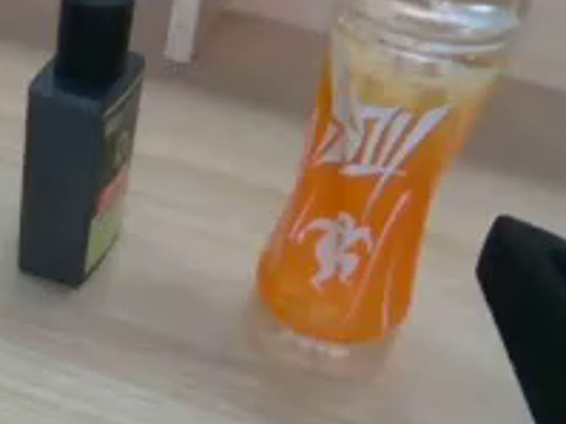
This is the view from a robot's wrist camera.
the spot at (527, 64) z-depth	0.70 meters.
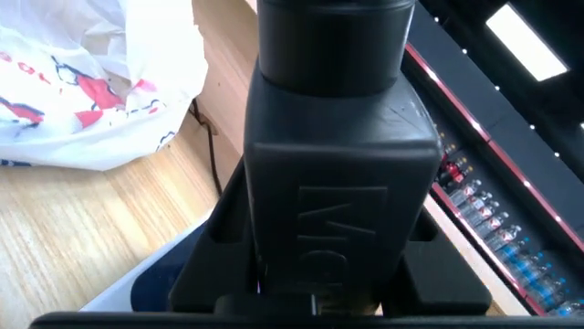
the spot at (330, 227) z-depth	0.06 meters.
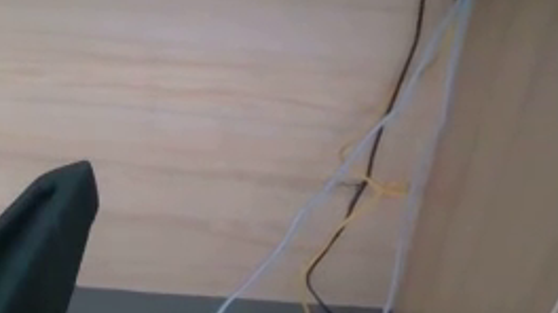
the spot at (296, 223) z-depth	1.15 meters.
